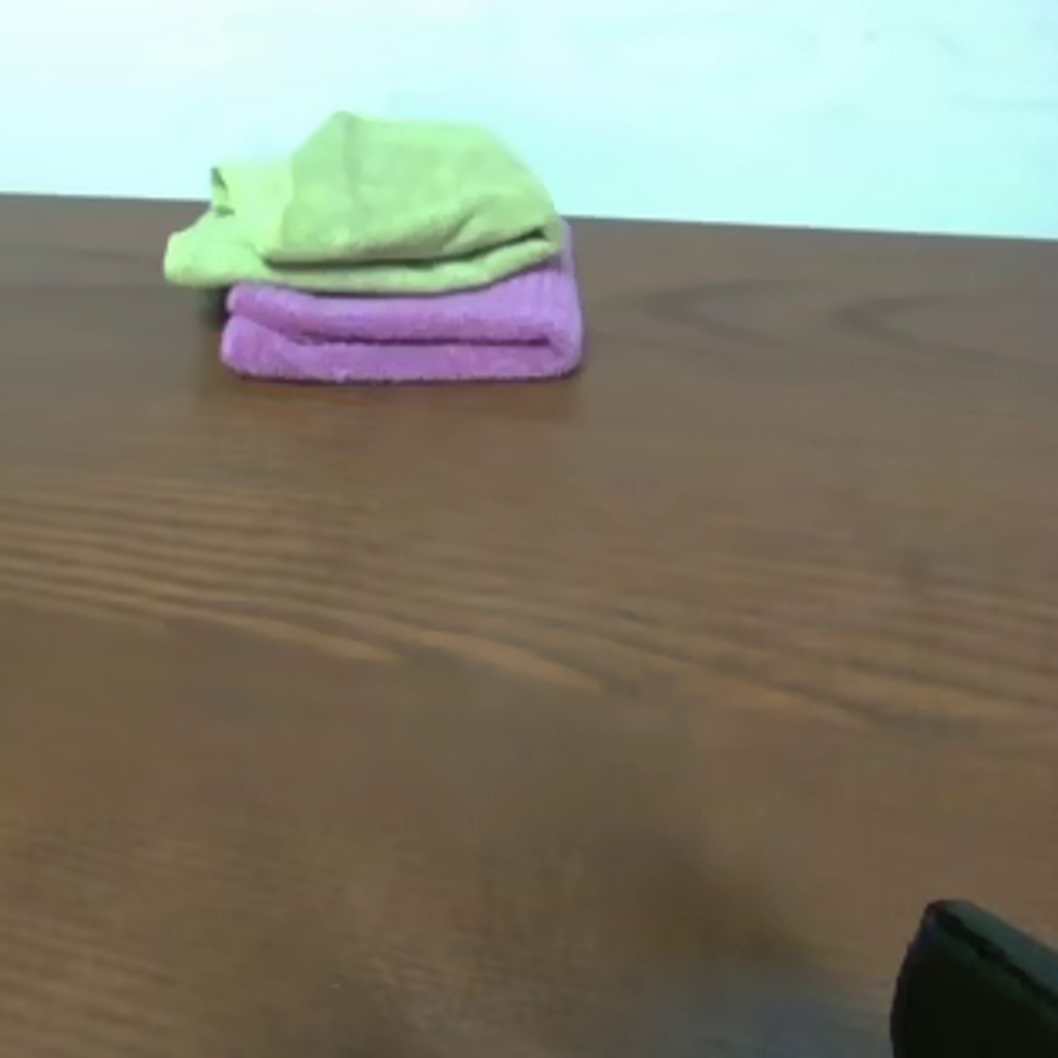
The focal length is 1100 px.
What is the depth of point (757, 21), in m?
0.56
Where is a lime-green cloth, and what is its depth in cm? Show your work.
Position in the image: (404, 206)
Endpoints: (212, 196), (551, 209)
Size in pixels = √((551 − 212)² + (209 − 196)²) = 339 px
Real size ≈ 16.1 cm
Distance = focal length × real size ÷ size in pixels = 1100 × 16.1 ÷ 339 = 52.2 cm
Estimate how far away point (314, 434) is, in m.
0.45
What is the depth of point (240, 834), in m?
0.29
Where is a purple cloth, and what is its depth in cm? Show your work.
Position in the image: (495, 330)
Endpoints: (222, 348), (579, 311)
Size in pixels = √((579 − 222)² + (348 − 311)²) = 359 px
Real size ≈ 15.3 cm
Distance = focal length × real size ÷ size in pixels = 1100 × 15.3 ÷ 359 = 46.9 cm
